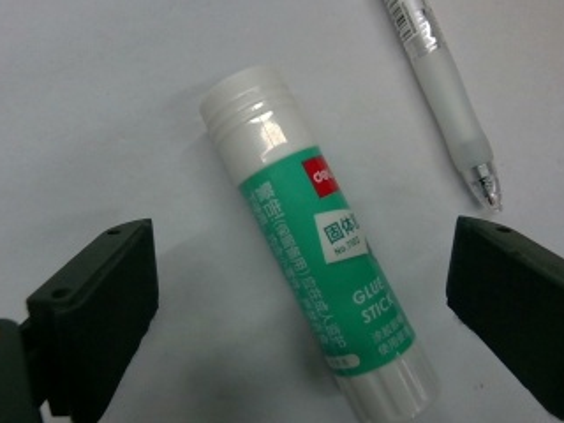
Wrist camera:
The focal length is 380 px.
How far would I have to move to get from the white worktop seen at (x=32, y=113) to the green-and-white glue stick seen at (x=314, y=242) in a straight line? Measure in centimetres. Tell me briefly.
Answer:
About 9.4 centimetres apart.
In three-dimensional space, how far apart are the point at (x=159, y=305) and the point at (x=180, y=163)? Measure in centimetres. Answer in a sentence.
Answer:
It comes to 4.3 centimetres.
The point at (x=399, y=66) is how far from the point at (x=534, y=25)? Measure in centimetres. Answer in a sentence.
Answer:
It comes to 5.3 centimetres.
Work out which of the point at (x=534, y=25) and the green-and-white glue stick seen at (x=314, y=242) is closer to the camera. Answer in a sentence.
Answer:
The closer one is the green-and-white glue stick seen at (x=314, y=242).
